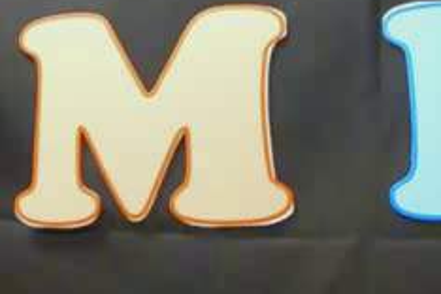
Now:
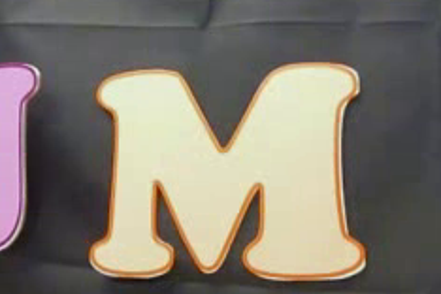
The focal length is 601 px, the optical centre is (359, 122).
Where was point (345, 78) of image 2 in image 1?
[273, 20]
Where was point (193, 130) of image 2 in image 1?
[117, 75]
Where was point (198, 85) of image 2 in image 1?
[123, 28]
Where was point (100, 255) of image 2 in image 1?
[25, 206]
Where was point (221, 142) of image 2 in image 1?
[146, 86]
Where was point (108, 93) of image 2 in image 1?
[31, 38]
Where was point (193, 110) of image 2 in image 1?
[117, 54]
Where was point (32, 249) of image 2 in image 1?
out of view
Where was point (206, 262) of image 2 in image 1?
[133, 210]
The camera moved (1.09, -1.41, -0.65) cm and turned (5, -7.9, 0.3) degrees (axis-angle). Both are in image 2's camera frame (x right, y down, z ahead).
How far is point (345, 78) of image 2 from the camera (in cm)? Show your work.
Match in image 1: (273, 20)
Lens distortion: too large to triangulate
Depth by eye ≈ 76.0 cm
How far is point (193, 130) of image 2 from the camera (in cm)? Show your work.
Match in image 1: (117, 75)
Lens distortion: too large to triangulate
Depth by eye ≈ 74.6 cm
